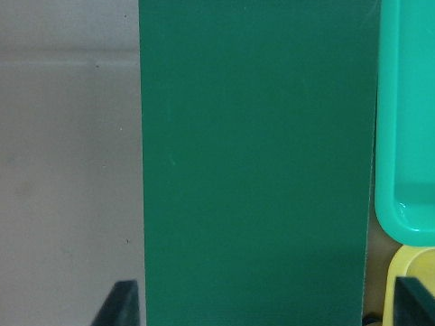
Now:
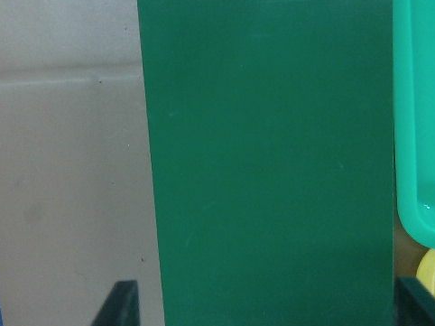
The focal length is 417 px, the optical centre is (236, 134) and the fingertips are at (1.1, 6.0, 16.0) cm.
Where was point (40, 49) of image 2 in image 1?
[39, 30]
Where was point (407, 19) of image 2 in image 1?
[395, 25]
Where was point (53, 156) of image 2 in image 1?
[47, 135]
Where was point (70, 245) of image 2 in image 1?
[58, 222]
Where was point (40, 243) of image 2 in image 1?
[28, 219]
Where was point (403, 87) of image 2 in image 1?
[388, 89]
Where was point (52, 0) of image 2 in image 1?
out of view
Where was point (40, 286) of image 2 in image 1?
[26, 262]
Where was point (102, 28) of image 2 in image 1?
[102, 14]
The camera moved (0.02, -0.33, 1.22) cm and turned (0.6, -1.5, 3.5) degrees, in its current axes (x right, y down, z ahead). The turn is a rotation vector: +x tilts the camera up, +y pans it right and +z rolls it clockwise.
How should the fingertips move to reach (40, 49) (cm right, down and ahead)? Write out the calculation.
In image 1: (39, 30)
Lens distortion: small
With the camera's turn undone = (39, 30) rotated by (-0.6, 1.5, -3.5) degrees = (47, 48)
Disparity in x = 47 − 40 = 7 px, too small to triangulate
Depth by eye ≈ 31.6 cm
Right of the camera = (x − centre x) × depth ÷ focal length = (40 − 236) × 31.6 ÷ 417 = -14.9 cm
Down from the camera = (y − centre y) × depth ÷ focal length = (49 − 134) × 31.6 ÷ 417 = -6.4 cm
Offset = (right, down, depth) − fingertips = (-14.9, -6.4, 31.6) − (1.1, 6.0, 16.0) = (-16.0, -12.4, 15.6) cm
Between the fingers? no
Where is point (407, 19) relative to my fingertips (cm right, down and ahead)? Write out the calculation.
In image 1: (395, 25)
Lens distortion: small
With the camera's turn undone = (395, 25) rotated by (-0.6, 1.5, -3.5) degrees = (400, 19)
Disparity in x = 400 − 407 = -7 px, too small to triangulate
Depth by eye ≈ 28.5 cm
Right of the camera = (x − centre x) × depth ÷ focal length = (407 − 236) × 28.5 ÷ 417 = 11.7 cm
Down from the camera = (y − centre y) × depth ÷ focal length = (19 − 134) × 28.5 ÷ 417 = -7.9 cm
Offset = (right, down, depth) − fingertips = (11.7, -7.9, 28.5) − (1.1, 6.0, 16.0) = (10.6, -13.9, 12.5) cm
Between the fingers? no
